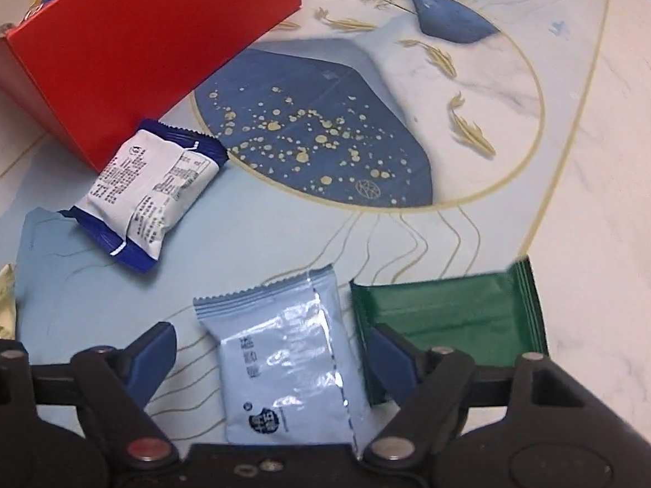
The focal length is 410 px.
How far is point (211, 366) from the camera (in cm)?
17.1
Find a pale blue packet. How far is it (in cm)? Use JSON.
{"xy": [289, 372], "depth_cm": 15.0}
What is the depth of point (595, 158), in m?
0.199
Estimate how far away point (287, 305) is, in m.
0.159
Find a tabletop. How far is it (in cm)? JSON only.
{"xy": [614, 166], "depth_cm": 19.5}
